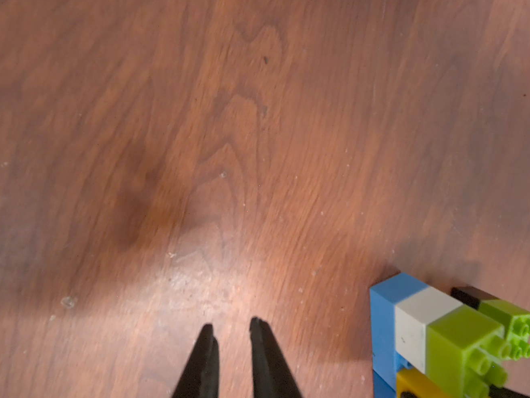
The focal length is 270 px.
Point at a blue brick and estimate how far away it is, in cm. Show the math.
Location: (400, 286)
Edge pixels: (379, 375), (401, 273)
Span in pixels = √((401 − 379)² + (375 − 273)²) = 104 px
Real span ≈ 7.0 cm
Distance = focal length × real span ÷ span in pixels = 270 × 7.0 ÷ 104 = 18.2 cm
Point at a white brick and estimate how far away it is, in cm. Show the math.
Location: (430, 303)
Edge pixels: (401, 355), (437, 289)
Span in pixels = √((437 − 401)² + (355 − 289)²) = 75 px
Real span ≈ 4.4 cm
Distance = focal length × real span ÷ span in pixels = 270 × 4.4 ÷ 75 = 15.8 cm
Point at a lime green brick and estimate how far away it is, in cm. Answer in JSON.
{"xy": [467, 347], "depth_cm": 13.5}
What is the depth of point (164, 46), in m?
0.11
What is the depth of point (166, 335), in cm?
13.1
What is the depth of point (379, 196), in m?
0.17
